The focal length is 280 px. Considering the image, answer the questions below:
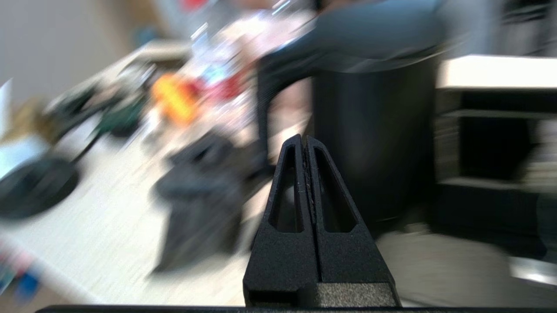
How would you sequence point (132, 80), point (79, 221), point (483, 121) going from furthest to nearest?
point (132, 80)
point (79, 221)
point (483, 121)

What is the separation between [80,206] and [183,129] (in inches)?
7.55

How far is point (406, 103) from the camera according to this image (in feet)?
0.681

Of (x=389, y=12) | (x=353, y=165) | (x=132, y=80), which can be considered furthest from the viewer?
(x=132, y=80)

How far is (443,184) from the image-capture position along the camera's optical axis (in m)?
0.264

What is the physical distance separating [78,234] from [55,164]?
6.26 inches

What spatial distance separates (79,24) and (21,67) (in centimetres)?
38.6

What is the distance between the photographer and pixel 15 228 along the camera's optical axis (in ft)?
1.299

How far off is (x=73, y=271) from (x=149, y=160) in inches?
7.12

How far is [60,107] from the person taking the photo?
0.612 metres

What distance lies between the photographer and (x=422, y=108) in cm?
21.5

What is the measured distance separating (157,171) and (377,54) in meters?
0.355

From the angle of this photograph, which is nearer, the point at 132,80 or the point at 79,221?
the point at 79,221

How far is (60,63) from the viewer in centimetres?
152.8

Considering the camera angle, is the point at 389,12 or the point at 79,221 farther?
the point at 79,221

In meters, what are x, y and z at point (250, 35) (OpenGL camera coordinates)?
(-0.040, 0.180, -0.406)

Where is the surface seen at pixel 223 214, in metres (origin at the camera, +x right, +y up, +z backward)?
(-0.065, -0.063, -0.329)

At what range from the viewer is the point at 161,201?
0.374 m

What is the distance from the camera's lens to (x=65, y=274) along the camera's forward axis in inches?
12.89

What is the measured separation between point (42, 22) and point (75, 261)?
5.464 feet

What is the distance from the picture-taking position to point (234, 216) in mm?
330

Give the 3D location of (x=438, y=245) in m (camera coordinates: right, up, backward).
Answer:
(0.156, -0.084, -0.274)

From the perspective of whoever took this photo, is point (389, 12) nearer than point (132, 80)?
Yes
